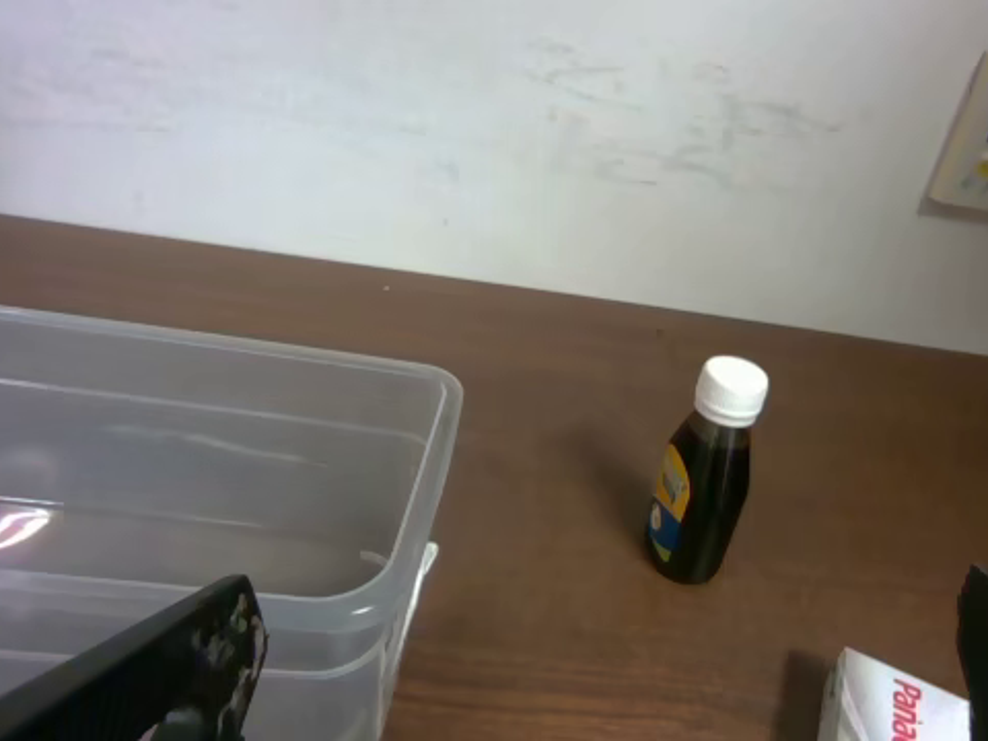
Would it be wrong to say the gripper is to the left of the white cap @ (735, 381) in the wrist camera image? no
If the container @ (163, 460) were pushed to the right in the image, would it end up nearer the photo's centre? yes
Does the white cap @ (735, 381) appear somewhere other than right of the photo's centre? no
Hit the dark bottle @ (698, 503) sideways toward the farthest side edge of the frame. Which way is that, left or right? left
